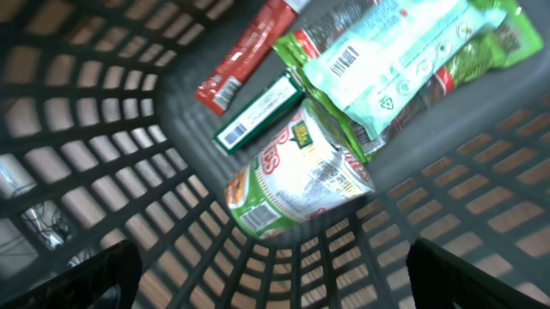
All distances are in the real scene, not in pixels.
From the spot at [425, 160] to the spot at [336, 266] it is 13 cm.
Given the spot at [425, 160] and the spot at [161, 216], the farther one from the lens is the spot at [425, 160].
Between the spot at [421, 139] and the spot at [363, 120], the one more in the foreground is the spot at [363, 120].
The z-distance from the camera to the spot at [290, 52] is 25 cm.
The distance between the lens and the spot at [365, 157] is 26 cm.
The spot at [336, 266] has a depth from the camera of 23 cm.
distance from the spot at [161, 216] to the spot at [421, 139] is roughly 24 cm
